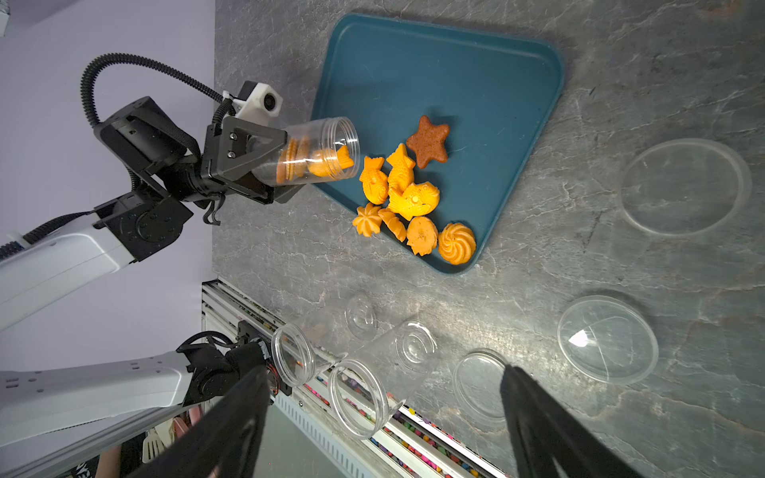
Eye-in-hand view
> To center the blue tray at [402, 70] on the gripper's axis, what sideways and vertical motion is required? Measure in inches. No need to be exact. Tell me briefly.
Go 1 inch right and 4 inches up.
> left or right of the gripper, the fish at [418, 201]? Tell me briefly.
Should be right.
> Which way is the brown star from the hand, and how far along each of the hand's axes? Measure in inches. No need to be exact. Reply in plain English.
2 inches right, 2 inches up and 9 inches forward to reach the brown star.
